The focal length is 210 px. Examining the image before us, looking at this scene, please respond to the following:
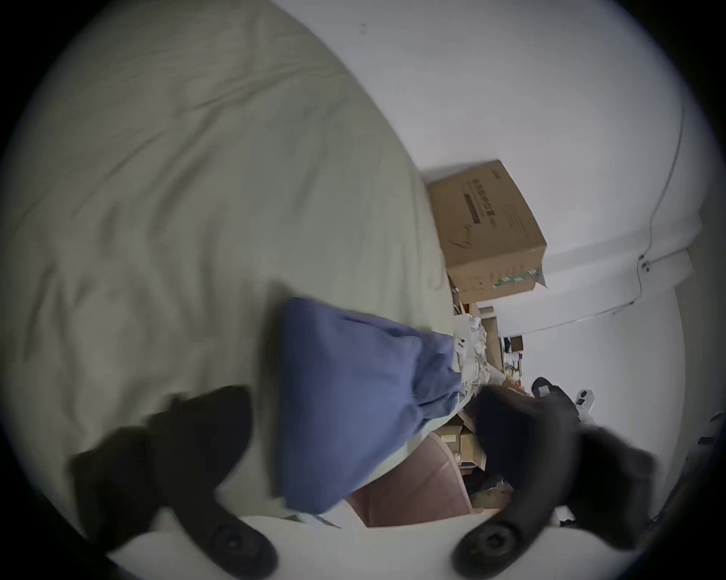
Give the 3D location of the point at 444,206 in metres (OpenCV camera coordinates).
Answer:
(0.440, -0.457, 1.054)

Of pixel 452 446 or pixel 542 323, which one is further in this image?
pixel 542 323

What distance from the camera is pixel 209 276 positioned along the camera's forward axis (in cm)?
11.2

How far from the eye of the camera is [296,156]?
20.6 centimetres

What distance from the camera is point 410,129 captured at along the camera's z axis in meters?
0.849

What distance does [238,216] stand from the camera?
0.137m

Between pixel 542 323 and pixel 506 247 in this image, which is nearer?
pixel 506 247

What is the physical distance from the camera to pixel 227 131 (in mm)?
129

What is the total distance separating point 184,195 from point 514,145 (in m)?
1.408

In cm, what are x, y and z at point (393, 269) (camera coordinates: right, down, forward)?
(5.0, -3.6, 36.0)

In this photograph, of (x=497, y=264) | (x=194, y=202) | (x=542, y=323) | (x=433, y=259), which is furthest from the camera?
(x=542, y=323)

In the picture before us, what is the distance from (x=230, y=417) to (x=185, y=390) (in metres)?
0.052

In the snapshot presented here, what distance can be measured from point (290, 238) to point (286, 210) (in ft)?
0.091

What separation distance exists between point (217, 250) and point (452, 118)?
116.2cm

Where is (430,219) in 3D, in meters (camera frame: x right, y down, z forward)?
(0.300, -0.317, 0.894)

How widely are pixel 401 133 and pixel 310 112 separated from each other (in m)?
0.853

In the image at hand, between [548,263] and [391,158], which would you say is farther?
[548,263]

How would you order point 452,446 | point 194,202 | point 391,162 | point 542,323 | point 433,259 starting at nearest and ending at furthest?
point 194,202
point 391,162
point 433,259
point 452,446
point 542,323

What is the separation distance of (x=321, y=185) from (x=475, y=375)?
3.031ft

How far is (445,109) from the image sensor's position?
2.370 ft

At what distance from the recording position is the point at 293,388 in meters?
0.142

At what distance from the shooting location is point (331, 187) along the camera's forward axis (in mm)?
253

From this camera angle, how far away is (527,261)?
0.821 meters
